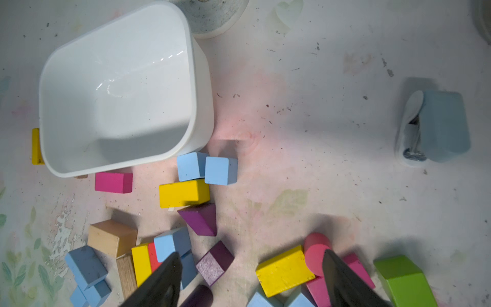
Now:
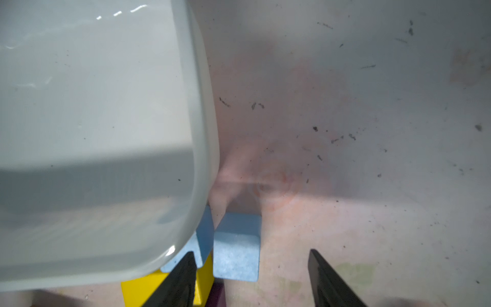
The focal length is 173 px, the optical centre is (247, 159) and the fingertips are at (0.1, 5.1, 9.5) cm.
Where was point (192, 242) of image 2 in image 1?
[195, 161]
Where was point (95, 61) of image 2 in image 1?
[157, 80]
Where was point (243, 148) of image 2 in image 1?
[228, 119]
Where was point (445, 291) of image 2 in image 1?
[357, 209]
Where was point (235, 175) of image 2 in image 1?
[223, 135]
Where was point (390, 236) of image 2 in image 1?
[316, 170]
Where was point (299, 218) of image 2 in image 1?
[259, 160]
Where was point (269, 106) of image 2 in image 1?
[242, 95]
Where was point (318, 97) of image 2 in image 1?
[269, 88]
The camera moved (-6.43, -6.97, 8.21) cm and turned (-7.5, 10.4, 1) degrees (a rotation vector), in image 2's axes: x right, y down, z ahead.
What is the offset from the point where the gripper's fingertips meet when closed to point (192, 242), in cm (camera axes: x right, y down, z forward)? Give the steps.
In image 1: (195, 161)
Lens distortion: small
Without the rotation = (195, 161) rotated by (7.5, -10.4, -1) degrees = (158, 139)
Disparity in y = 139 - 242 = -103 px
Pixels from centre = 139 - 159 = -20 px
Depth = (focal length * move down - pixels from centre * move ahead) / disparity = (173 * (-6.97) - (-20) * 8.21) / (-103) = (-1205.81 - (-164.2)) / (-103) = -1041.61 / (-103) = 10.1 cm
Right of the camera: about -3.3 cm
Down from the camera: about 4.6 cm
Offset = (right, down, depth) - fingertips = (-3.3, 4.6, 10.1) - (0.1, 5.1, 9.5) = (-3.4, -0.5, 0.6) cm
Would closing now pinch that exact spot? maybe
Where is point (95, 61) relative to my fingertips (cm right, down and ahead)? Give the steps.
In image 1: (157, 80)
Lens distortion: small, but non-square pixels can throw off triangulation
Estimated depth: about 13.3 cm
Right of the camera: about -11.8 cm
Down from the camera: about -7.1 cm
Offset = (right, down, depth) - fingertips = (-11.8, -7.1, 13.3) - (0.1, 5.1, 9.5) = (-11.9, -12.2, 3.8) cm
Would closing now pinch that exact spot? no
